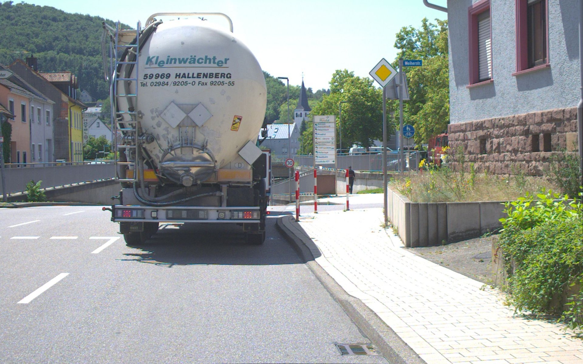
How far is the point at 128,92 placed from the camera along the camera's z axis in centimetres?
1615

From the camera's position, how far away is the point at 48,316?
406 inches

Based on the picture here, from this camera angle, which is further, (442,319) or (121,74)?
(121,74)

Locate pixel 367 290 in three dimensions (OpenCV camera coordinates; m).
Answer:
(0.88, 1.26, 11.79)

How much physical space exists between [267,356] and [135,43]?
30.9ft

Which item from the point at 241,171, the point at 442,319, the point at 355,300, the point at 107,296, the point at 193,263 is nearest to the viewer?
the point at 442,319

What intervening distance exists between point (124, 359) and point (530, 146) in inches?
497

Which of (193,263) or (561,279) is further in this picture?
(193,263)

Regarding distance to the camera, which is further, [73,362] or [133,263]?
[133,263]

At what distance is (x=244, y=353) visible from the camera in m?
8.29

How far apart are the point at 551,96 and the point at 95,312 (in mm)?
10157

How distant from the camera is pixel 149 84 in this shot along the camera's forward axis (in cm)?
1595

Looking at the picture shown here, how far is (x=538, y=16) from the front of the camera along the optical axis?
19087 mm

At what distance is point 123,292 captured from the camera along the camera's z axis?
478 inches

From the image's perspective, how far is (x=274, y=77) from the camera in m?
16.4

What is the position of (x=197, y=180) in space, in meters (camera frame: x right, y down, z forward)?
(-1.40, 0.03, 15.84)

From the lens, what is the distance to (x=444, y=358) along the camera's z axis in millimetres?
7439

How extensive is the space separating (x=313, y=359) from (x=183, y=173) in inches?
337

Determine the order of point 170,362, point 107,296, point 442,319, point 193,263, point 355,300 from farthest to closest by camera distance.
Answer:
1. point 193,263
2. point 107,296
3. point 355,300
4. point 442,319
5. point 170,362

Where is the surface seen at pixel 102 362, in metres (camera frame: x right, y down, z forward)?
(-1.43, 1.40, 7.94)

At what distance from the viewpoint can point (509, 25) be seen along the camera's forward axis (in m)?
20.3

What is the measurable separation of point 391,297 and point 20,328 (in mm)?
3756

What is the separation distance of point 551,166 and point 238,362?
11177 millimetres
